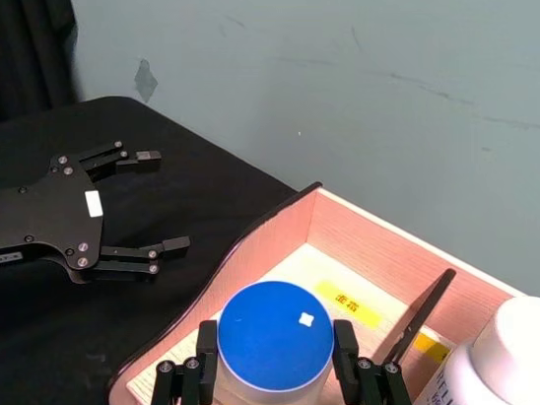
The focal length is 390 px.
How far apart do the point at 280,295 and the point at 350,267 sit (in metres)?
0.15

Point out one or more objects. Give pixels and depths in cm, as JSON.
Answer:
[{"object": "round blue lid", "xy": [275, 342], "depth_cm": 14.8}, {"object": "white rounded cap", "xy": [526, 353], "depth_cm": 13.1}, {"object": "yellow label", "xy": [349, 304], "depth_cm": 27.4}]

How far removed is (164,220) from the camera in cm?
45.5

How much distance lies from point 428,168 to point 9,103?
31.57 inches

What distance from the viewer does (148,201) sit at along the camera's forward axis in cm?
48.0

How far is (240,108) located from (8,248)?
38.0 centimetres

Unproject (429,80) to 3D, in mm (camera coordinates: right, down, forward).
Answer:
(147, -113, 365)

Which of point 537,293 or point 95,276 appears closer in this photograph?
point 95,276

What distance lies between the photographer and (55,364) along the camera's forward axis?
0.30 m

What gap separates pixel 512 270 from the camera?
384 millimetres

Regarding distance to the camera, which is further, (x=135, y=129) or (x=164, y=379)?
(x=135, y=129)

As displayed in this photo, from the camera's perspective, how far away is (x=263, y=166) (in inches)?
22.21

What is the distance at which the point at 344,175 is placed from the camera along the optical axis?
476 millimetres

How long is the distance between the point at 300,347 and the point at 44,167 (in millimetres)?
502

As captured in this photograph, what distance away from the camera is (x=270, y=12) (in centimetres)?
45.0

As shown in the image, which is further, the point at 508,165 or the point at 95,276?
the point at 508,165

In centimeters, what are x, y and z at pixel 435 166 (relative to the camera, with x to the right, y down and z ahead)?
(16.6, -3.6, 39.5)

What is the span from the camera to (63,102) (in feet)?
2.66
